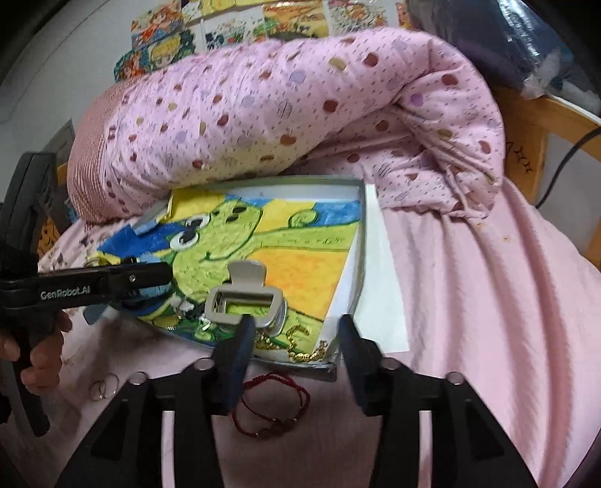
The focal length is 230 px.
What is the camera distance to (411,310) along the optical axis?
167 mm

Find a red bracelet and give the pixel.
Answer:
(270, 404)

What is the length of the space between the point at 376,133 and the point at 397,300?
253 mm

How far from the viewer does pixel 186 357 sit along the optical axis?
0.565 feet

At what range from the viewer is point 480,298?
0.493 feet

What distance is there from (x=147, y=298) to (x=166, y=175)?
0.692 ft

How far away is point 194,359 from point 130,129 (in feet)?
1.35

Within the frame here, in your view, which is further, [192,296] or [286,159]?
[286,159]

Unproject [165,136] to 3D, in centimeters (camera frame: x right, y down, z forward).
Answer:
(-20.7, -19.7, 28.1)

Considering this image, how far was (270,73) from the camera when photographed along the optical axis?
0.700 ft

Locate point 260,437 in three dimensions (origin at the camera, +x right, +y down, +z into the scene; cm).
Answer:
(-2.3, 11.5, 11.8)

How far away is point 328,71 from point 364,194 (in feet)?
0.52

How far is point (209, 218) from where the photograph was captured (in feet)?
1.11

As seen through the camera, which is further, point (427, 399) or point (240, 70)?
point (240, 70)

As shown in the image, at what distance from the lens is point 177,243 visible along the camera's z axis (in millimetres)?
306

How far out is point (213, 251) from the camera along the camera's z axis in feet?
0.90

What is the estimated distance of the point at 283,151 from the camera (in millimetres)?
281

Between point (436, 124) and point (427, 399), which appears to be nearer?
point (427, 399)
